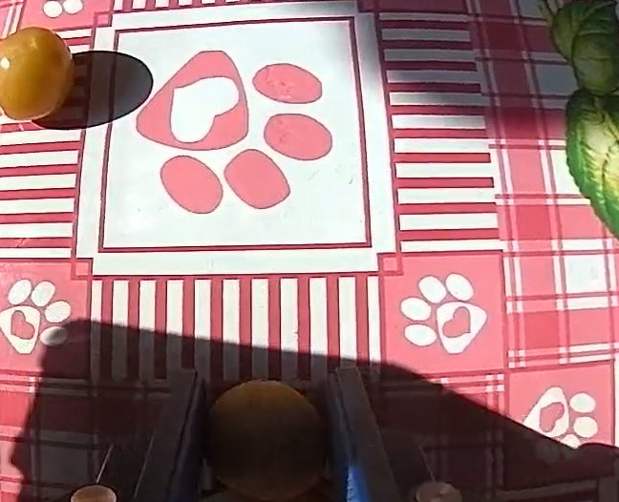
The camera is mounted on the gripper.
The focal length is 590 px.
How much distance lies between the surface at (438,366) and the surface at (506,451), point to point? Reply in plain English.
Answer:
0.027 m
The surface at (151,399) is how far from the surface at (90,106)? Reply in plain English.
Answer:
roughly 0.077 m
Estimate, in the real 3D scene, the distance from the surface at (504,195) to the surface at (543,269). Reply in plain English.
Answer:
I get 0.020 m.
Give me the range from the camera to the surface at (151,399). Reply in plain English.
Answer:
Roughly 0.130 m.
